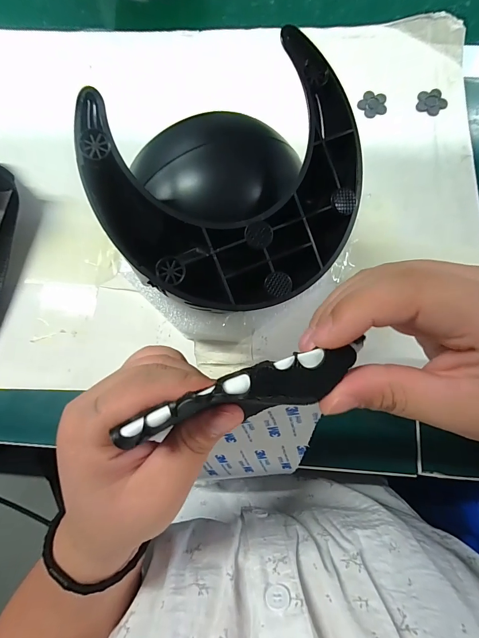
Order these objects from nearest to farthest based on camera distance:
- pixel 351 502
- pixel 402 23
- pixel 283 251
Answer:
pixel 283 251 → pixel 351 502 → pixel 402 23

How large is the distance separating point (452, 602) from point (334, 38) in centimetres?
43.4

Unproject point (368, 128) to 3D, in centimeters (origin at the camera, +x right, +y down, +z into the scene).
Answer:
(11.6, -17.3, 29.3)

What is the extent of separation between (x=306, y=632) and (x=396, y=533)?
7.8cm

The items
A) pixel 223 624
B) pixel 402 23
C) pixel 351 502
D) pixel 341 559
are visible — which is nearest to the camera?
pixel 223 624

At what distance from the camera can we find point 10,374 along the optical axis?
25.3 centimetres

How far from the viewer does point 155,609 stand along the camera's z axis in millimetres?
182

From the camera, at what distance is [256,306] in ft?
0.458

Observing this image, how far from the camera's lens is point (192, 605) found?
0.581ft

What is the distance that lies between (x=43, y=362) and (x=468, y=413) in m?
0.274

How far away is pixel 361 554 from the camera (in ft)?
0.614

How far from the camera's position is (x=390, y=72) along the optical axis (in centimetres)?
30.4

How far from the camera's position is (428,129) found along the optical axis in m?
0.290

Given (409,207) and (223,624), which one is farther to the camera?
(409,207)

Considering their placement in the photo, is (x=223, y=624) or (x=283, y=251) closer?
(x=283, y=251)

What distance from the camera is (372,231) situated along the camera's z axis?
0.893 feet

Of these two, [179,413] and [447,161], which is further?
[447,161]

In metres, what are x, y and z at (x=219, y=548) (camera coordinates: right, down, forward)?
(-0.013, 0.149, 0.211)

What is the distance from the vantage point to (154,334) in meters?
0.257

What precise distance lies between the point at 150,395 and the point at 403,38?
0.396 meters

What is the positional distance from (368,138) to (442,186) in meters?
0.077

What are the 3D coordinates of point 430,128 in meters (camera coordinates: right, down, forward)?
(0.171, -0.171, 0.290)

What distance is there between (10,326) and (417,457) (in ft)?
1.075
